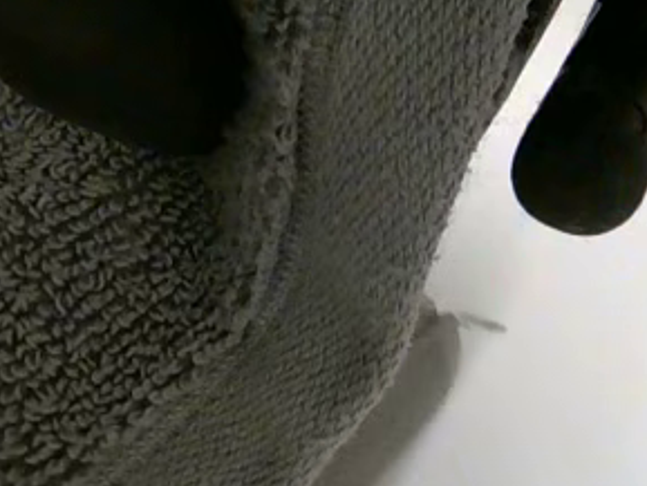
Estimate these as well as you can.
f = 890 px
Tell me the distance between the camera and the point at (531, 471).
200 millimetres.
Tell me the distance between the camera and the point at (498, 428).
203 millimetres.
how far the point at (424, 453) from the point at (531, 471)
29 millimetres.
